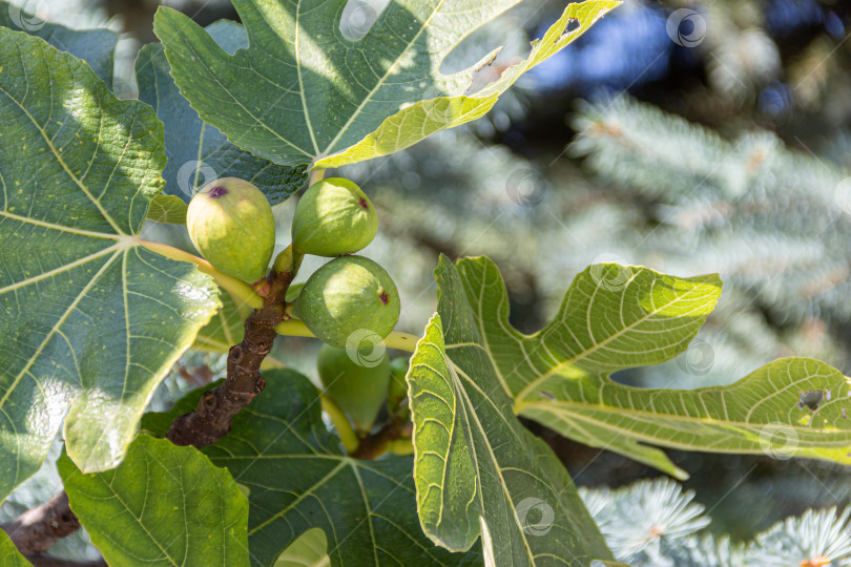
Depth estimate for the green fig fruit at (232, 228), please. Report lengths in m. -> ~0.368m
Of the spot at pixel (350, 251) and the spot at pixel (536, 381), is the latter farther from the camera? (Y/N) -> Y
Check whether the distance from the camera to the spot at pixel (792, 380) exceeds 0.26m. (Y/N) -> Y
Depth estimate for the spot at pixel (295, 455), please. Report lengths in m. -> ~0.478m
